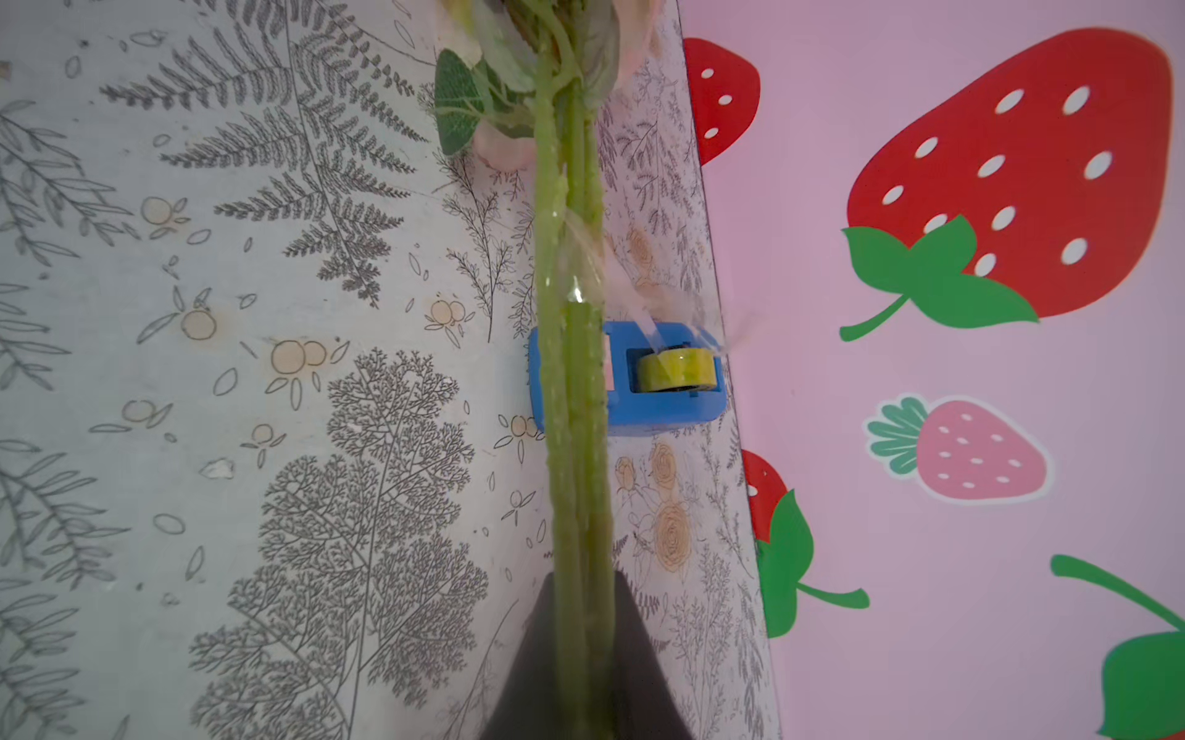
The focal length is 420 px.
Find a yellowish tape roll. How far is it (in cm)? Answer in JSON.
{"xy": [681, 368], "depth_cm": 21.6}
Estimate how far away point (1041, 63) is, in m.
0.28
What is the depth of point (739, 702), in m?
0.29
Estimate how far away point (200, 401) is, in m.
0.12
